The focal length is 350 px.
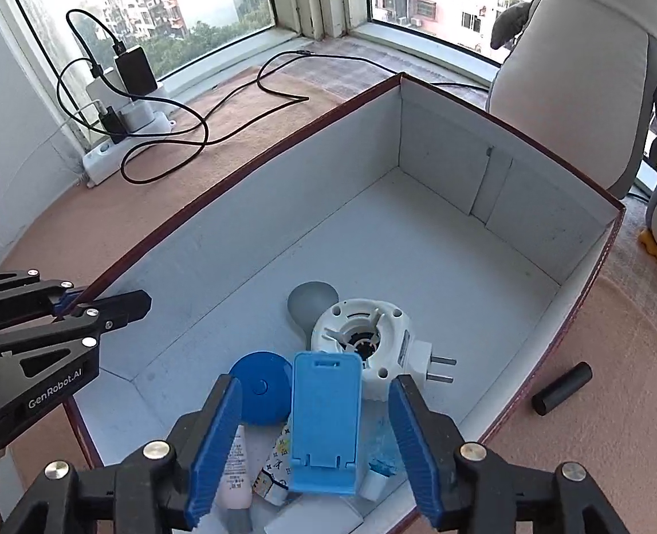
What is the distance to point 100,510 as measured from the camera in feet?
0.180

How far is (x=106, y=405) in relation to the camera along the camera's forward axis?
16.9 cm

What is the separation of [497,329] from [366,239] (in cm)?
12.5

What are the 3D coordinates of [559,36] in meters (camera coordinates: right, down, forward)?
(0.202, -0.204, 0.210)

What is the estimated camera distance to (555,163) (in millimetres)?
188

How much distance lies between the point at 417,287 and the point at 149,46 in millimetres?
499

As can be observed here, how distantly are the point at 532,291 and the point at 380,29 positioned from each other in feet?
1.591

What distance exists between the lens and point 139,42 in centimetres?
38.7

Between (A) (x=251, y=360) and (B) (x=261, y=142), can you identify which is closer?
(A) (x=251, y=360)

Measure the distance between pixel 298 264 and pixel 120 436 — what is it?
0.180m

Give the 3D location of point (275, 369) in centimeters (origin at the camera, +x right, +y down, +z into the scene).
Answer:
(-3.5, 6.6, 22.2)

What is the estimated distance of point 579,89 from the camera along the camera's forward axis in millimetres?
223

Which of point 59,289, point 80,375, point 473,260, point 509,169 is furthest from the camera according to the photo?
point 473,260

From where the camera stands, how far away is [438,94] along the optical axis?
0.749 ft

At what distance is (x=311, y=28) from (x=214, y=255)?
490 millimetres

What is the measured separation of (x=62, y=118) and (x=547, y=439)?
0.603 metres

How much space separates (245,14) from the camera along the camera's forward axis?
466mm

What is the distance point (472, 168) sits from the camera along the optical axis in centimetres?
25.5

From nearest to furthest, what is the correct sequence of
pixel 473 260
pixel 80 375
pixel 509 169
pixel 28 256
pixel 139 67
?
pixel 80 375
pixel 509 169
pixel 473 260
pixel 28 256
pixel 139 67

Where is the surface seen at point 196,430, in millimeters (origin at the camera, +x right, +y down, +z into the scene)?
(-35, 43, 82)

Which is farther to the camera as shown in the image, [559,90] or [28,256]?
[28,256]

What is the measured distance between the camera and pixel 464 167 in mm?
261

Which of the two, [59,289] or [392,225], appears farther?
[392,225]
